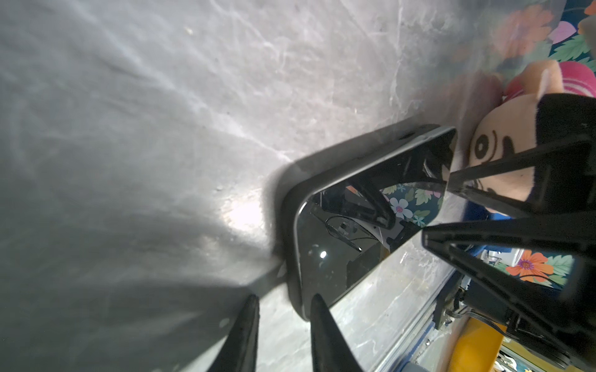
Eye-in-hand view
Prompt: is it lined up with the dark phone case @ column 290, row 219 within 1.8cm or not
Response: No

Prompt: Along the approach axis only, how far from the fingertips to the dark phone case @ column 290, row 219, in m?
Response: About 0.011m

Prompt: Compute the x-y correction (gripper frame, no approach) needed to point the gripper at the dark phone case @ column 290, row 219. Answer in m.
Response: Right by 0.003m; up by 0.038m

